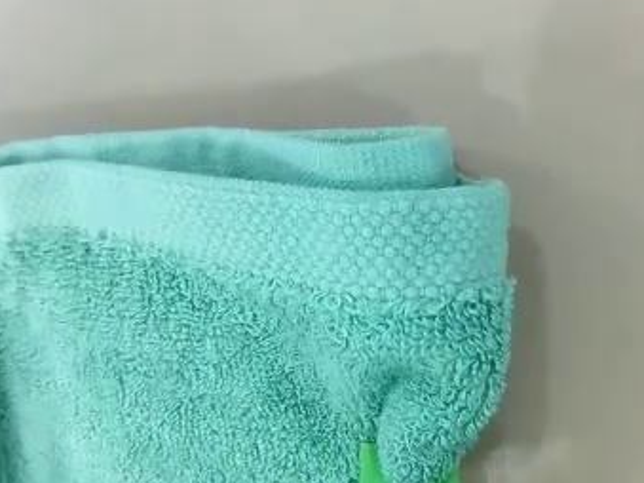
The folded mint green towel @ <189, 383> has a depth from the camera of 15.1 cm.
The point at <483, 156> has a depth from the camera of 15.0 cm.
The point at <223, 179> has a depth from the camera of 13.3 cm.
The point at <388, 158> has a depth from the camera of 12.2 cm.
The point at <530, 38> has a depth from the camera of 14.3 cm.
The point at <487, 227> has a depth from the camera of 12.0 cm.
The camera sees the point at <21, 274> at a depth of 16.6 cm.
